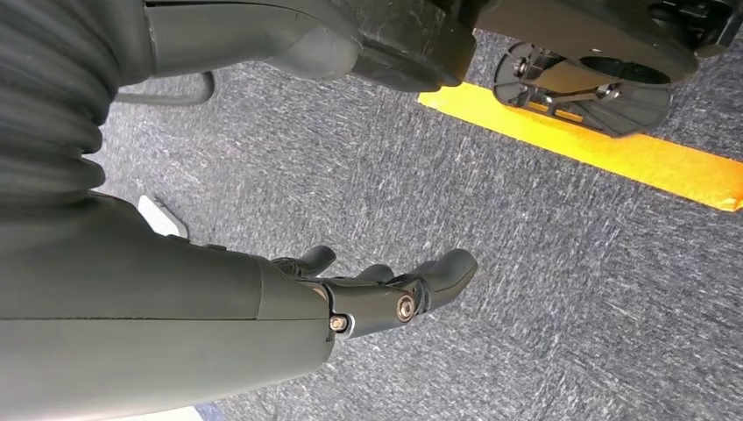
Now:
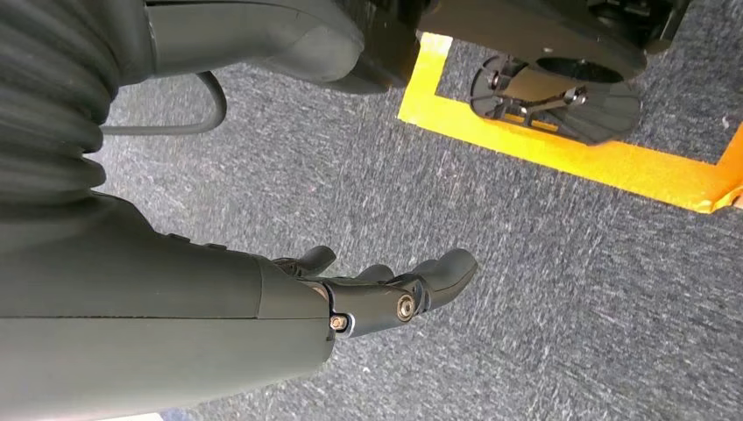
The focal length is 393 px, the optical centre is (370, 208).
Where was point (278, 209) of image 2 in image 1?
[293, 188]
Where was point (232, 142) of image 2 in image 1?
[249, 119]
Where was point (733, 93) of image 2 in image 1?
out of view
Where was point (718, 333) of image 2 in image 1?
[730, 330]
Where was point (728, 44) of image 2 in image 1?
out of view
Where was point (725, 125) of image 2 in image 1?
out of view
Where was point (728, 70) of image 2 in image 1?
out of view
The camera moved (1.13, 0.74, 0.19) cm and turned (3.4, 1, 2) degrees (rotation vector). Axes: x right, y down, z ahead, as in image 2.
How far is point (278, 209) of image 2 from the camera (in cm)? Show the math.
In image 1: (293, 188)
Lens distortion: small
Without the rotation = (293, 188) rotated by (-3.4, -1, -2) degrees = (286, 214)
Parallax in x = 286 - 278 = 8 px, too small to triangulate
Estimated depth ≈ 55.4 cm
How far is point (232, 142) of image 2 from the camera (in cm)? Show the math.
In image 1: (249, 119)
Lens distortion: small
Without the rotation = (249, 119) rotated by (-3.4, -1, -2) degrees = (240, 147)
Parallax in x = 240 - 232 = 8 px, too small to triangulate
Estimated depth ≈ 59.8 cm
